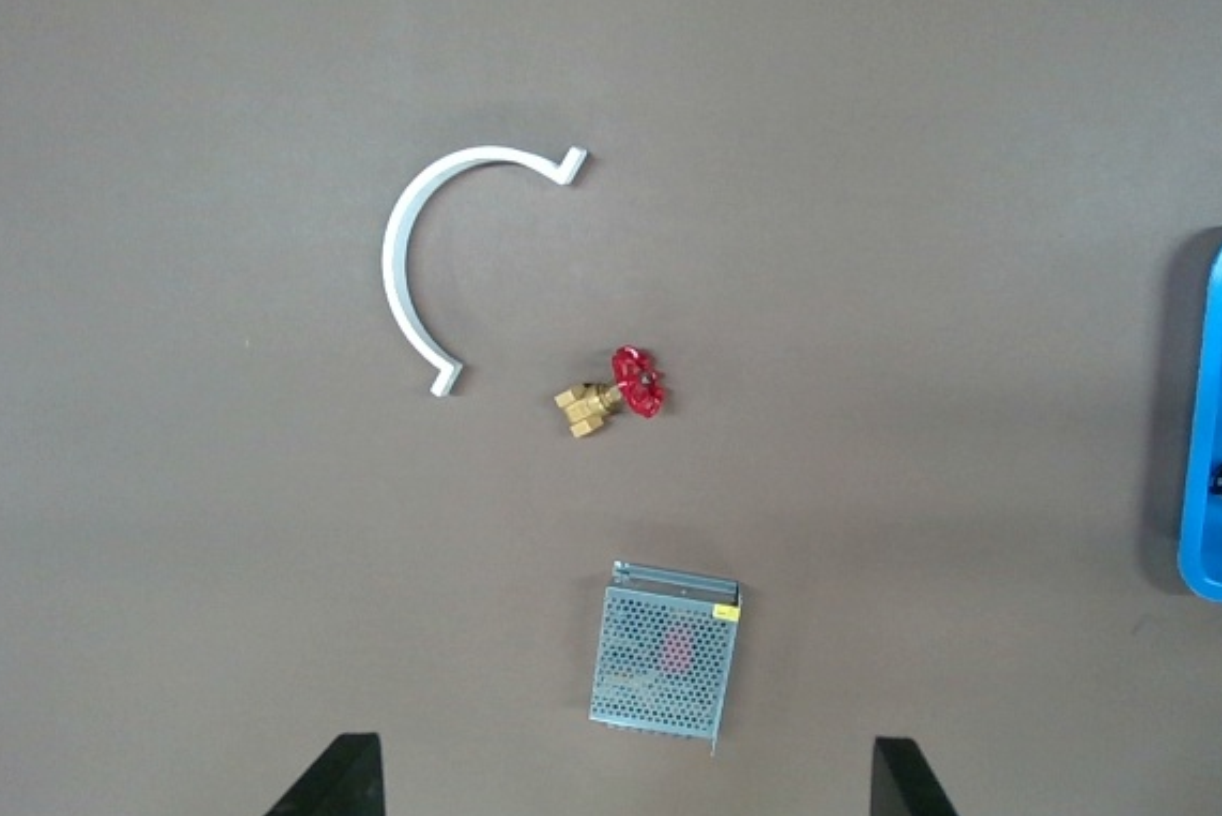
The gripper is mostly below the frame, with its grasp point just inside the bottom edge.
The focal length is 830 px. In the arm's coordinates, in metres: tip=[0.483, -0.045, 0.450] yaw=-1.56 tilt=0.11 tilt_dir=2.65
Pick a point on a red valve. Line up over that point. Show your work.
Red valve: pixel (636, 375)
Spot straight below the gripper: (698, 438)
Gap right in the image ≈ -0.040 m
Gap up in the image ≈ 0.050 m
Image right, in the arm's axes = (cos(yaw), sin(yaw)) = (cos(-1.56), sin(-1.56)) = (0.011, -1.000)
Image up, in the arm's axes = (-sin(yaw), cos(yaw)) = (1.000, 0.011)
Move = gap right · image right + gap up · image up = -0.040 · (0.011, -1.000) + 0.050 · (1.000, 0.011) = (0.050, 0.041) m
Goal = tip + move = (0.483, -0.045) + (0.050, 0.041) = (0.533, -0.004) m
Distance to move = √(0.050² + 0.041²) = 0.065 m
Lined up already (within 0.02 m)? 0.065 ≥ 0.02, so no
